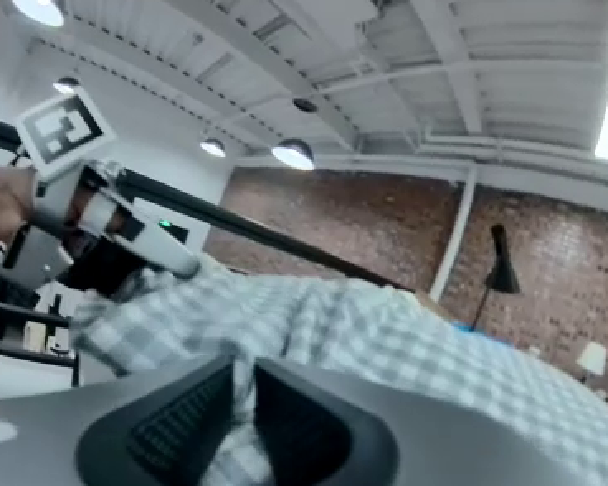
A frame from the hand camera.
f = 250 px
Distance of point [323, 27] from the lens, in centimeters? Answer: About 165.4 cm
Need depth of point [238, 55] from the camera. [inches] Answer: About 91.8 in
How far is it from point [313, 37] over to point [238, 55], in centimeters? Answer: About 100.3 cm
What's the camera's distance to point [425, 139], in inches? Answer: About 108.2 in
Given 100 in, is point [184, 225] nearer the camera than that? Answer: No
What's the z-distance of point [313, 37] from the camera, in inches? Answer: About 72.2 in
